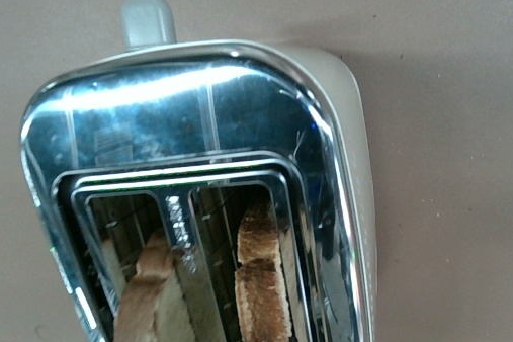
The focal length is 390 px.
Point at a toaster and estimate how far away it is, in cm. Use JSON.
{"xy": [163, 136], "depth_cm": 15.5}
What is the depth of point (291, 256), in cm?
16.8
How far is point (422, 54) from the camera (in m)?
0.294
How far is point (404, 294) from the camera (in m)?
0.373
